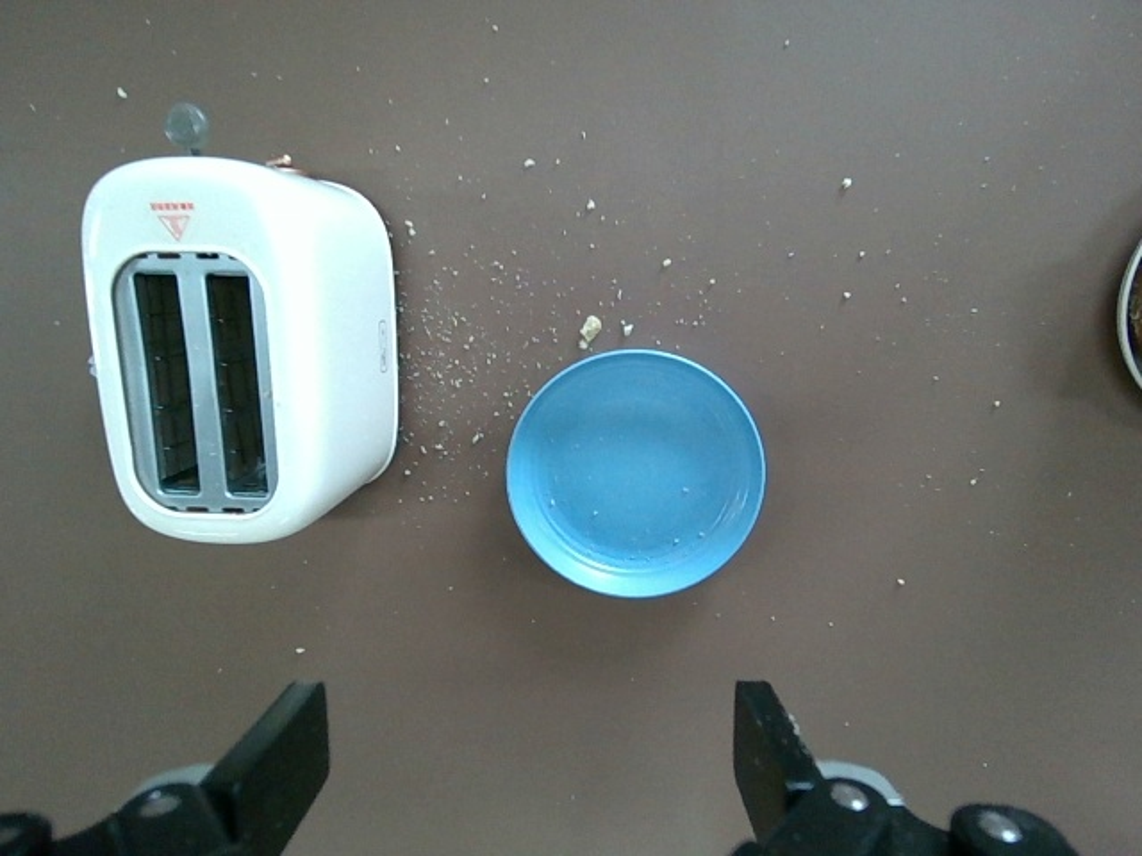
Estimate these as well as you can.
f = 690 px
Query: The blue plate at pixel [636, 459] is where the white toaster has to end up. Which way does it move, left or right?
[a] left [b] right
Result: b
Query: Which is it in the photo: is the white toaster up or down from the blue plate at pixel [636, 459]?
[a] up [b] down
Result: a
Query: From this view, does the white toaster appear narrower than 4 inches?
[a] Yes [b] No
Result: b
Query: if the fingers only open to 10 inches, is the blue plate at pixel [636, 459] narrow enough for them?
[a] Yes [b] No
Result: a
